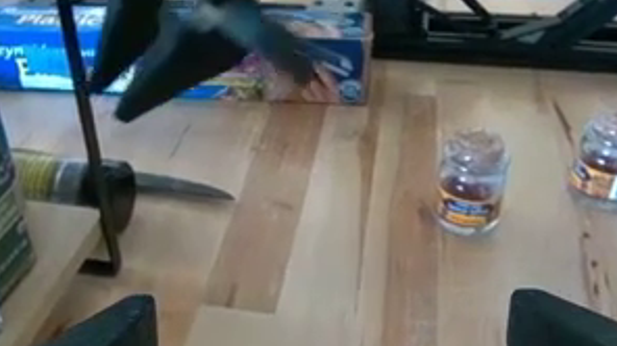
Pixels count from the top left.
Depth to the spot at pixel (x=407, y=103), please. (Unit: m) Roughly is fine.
approximately 0.57 m

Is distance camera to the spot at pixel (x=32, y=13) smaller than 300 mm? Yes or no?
no

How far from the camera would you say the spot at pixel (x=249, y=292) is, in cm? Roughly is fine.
approximately 39 cm

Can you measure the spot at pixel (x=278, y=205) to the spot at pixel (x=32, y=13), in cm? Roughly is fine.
approximately 30 cm

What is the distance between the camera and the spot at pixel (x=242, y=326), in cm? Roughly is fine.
approximately 36 cm

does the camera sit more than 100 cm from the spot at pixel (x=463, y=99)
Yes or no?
no

